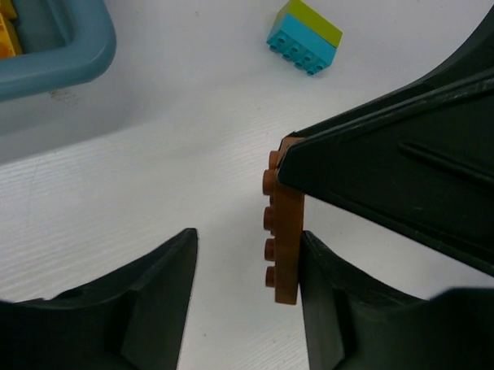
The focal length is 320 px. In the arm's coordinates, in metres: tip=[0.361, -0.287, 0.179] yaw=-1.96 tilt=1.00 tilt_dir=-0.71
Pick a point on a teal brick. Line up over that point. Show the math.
Teal brick: pixel (298, 47)
Going straight down, the gripper lands at: (245, 236)
Error right in the picture ≈ 0.105 m
Error up in the picture ≈ 0.170 m
Picture right, in the arm's axes = (cos(yaw), sin(yaw)) = (cos(-1.96), sin(-1.96)) = (-0.379, -0.925)
Picture up, in the arm's axes = (-sin(yaw), cos(yaw)) = (0.925, -0.379)
Move = error right · picture right + error up · picture up = 0.105 · (-0.379, -0.925) + 0.170 · (0.925, -0.379) = (0.117, -0.162) m
Target = tip + move = (0.361, -0.287) + (0.117, -0.162) = (0.478, -0.449) m
Length of the move = √(0.117² + (-0.162)²) = 0.200 m
Lined up before moving (within 0.02 m)? 0.200 ≥ 0.02, so no
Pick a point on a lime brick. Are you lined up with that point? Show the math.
Lime brick: pixel (314, 22)
Going straight down, the gripper lands at: (245, 236)
Error right in the picture ≈ 0.120 m
Error up in the picture ≈ 0.196 m
Picture right, in the arm's axes = (cos(yaw), sin(yaw)) = (cos(-1.96), sin(-1.96)) = (-0.379, -0.925)
Picture up, in the arm's axes = (-sin(yaw), cos(yaw)) = (0.925, -0.379)
Move = error right · picture right + error up · picture up = 0.120 · (-0.379, -0.925) + 0.196 · (0.925, -0.379) = (0.136, -0.185) m
Target = tip + move = (0.361, -0.287) + (0.136, -0.185) = (0.497, -0.472) m
Length of the move = √(0.136² + (-0.185)²) = 0.230 m
Lined up (within 0.02 m)? 0.230 ≥ 0.02, so no
